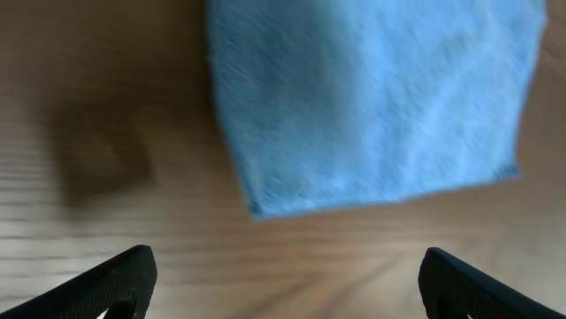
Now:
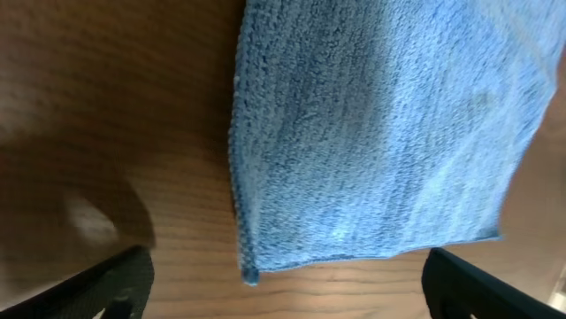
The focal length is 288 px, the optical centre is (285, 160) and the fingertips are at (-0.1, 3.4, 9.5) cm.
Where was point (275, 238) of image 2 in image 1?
[276, 187]
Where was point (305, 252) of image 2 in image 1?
[309, 200]
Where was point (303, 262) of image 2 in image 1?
[311, 209]
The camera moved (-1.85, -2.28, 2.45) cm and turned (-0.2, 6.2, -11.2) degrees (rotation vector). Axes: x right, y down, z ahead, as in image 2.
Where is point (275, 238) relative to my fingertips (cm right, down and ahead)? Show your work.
In image 1: (276, 187)
Lens distortion: small
With the camera's turn undone = (276, 187) rotated by (0.2, -6.2, 11.2) degrees = (240, 181)
Parallax in y = 181 − 238 = -57 px
Pixels from centre = 181 − 160 = 21 px
Depth = (focal length × move down − pixels from centre × move ahead) / parallax = (288 × (-2.28) − 21 × 2.45) / (-57) = (-656.64 − 51.45) / (-57) = -708.09 / (-57) = 12.4 cm
Right of the camera = (x − centre x) × depth / focal length = (275 − 285) × 12.4 / 288 = -0.4 cm
Down from the camera = (y − centre y) × depth / focal length = (238 − 160) × 12.4 / 288 = 3.4 cm
Offset = (right, down, depth) − fingertips = (-0.4, 3.4, 12.4) − (-0.1, 3.4, 9.5) = (-0.3, 0.0, 2.9) cm
Between the fingers? no
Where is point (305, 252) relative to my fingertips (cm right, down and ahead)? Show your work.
In image 1: (309, 200)
Lens distortion: small
With the camera's turn undone = (309, 200) rotated by (0.2, -6.2, 11.2) degrees = (270, 200)
Parallax in y = 200 − 252 = -52 px
Pixels from centre = 200 − 160 = 40 px
Depth = (focal length × move down − pixels from centre × move ahead) / parallax = (288 × (-2.28) − 40 × 2.45) / (-52) = (-656.64 − 98) / (-52) = -754.64 / (-52) = 14.5 cm
Right of the camera = (x − centre x) × depth / focal length = (305 − 285) × 14.5 / 288 = 1.0 cm
Down from the camera = (y − centre y) × depth / focal length = (252 − 160) × 14.5 / 288 = 4.6 cm
Offset = (right, down, depth) − fingertips = (1.0, 4.6, 14.5) − (-0.1, 3.4, 9.5) = (1.1, 1.2, 5.0) cm
Between the fingers? no
